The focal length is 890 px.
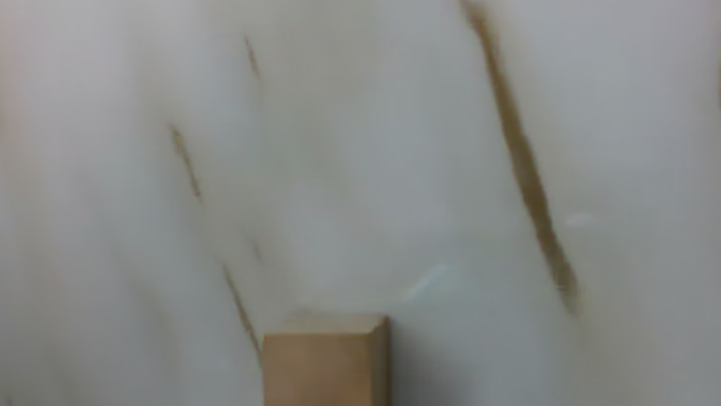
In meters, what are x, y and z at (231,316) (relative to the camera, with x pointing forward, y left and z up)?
(0.272, 0.040, -0.035)

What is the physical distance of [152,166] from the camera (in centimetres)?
27.6

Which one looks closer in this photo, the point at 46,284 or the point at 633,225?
the point at 633,225

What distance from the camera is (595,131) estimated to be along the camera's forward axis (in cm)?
25.0

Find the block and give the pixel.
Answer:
[326, 375]

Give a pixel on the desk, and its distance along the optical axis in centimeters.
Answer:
[503,87], 25.5 centimeters

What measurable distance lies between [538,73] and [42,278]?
167 mm

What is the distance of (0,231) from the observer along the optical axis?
0.29 m

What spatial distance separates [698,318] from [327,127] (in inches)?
4.62

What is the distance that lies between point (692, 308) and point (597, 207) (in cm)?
3.7

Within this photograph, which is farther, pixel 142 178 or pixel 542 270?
pixel 142 178

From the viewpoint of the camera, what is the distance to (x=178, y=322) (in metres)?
0.28

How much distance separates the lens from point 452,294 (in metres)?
0.26

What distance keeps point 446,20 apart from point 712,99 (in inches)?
3.00

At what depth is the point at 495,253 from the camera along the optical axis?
256mm

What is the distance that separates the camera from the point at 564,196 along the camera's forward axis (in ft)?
0.83

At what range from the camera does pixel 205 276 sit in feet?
0.90

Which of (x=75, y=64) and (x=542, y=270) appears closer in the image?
(x=542, y=270)

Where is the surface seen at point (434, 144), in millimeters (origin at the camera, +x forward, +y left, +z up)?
(259, -22, 17)
